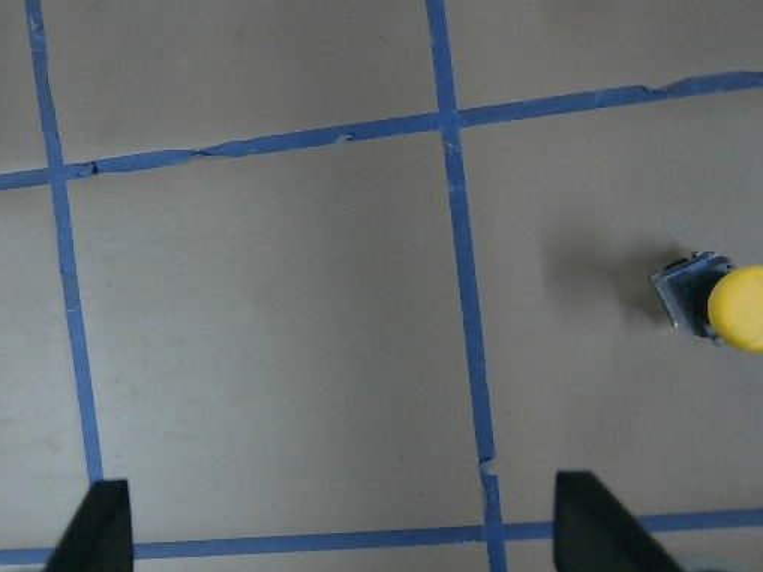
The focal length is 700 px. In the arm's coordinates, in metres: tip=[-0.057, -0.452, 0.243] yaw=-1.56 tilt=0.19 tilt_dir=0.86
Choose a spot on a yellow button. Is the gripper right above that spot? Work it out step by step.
Yellow button: at (738, 292)
Spot straight below the gripper: (373, 346)
Gap right in the image ~ 0.164 m
Gap up in the image ~ 0.034 m
Image right, in the arm's axes = (cos(yaw), sin(yaw)) = (cos(-1.56), sin(-1.56)) = (0.011, -1.000)
Image up, in the arm's axes = (-sin(yaw), cos(yaw)) = (1.000, 0.011)
Move = gap right * image right + gap up * image up = 0.164 * (0.011, -1.000) + 0.034 * (1.000, 0.011) = (0.036, -0.164) m
New position = tip + move = (-0.057, -0.452) + (0.036, -0.164) = (-0.021, -0.616) m
Distance to move = sqrt(0.036**2 + (-0.164)**2) = 0.168 m
Lined up (within 0.02 m)? 0.168 >= 0.02, so no
